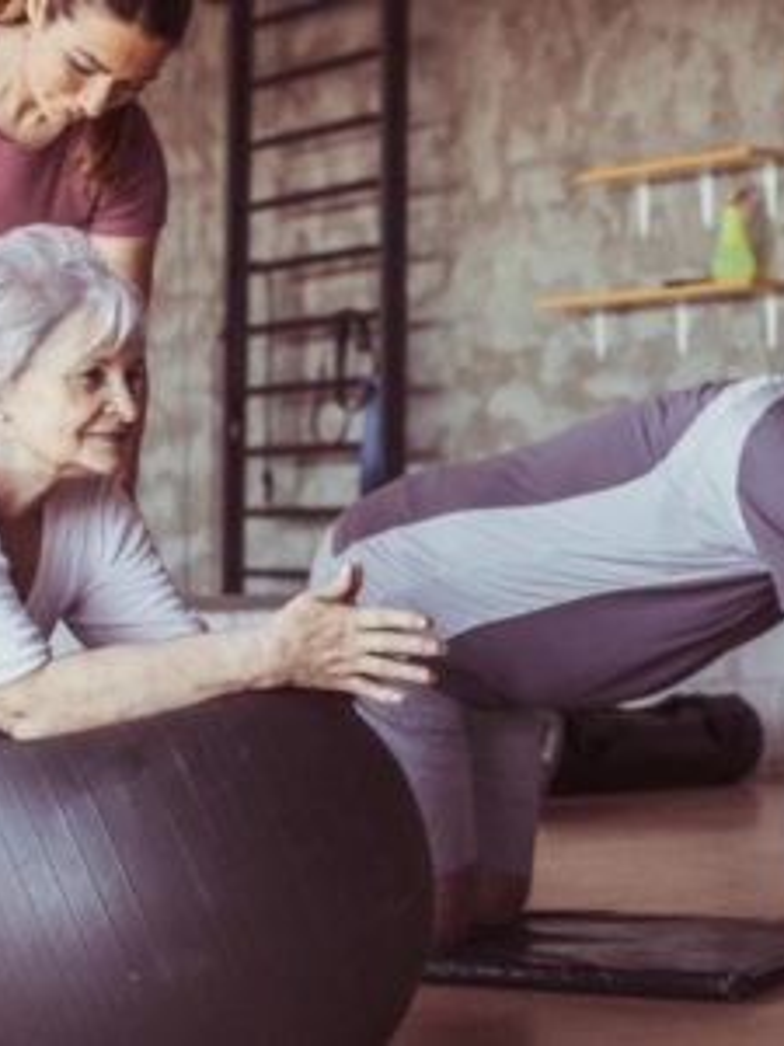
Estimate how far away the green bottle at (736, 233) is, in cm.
649.6
